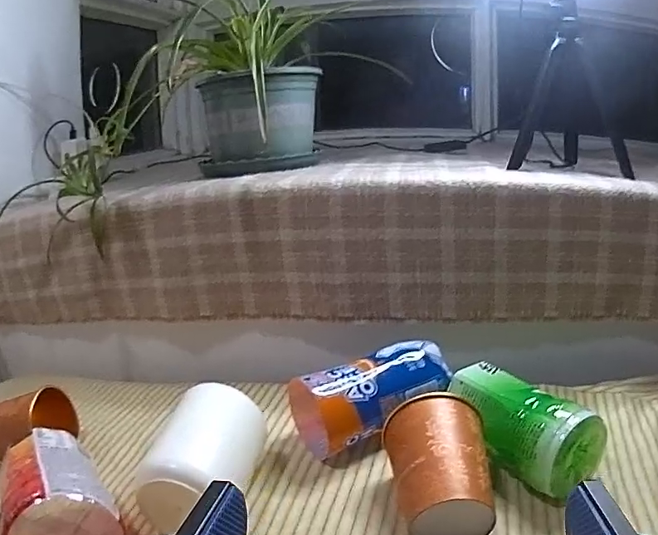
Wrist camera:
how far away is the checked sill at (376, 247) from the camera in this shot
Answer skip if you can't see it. 45.4 cm.
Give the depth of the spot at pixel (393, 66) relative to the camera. 114.9 cm.
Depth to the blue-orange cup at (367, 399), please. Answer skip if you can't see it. 36.4 cm.
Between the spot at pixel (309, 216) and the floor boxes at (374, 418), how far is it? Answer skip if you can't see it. skip
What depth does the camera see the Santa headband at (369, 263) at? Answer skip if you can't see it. skip
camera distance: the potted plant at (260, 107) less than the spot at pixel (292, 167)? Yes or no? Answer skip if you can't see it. Yes.
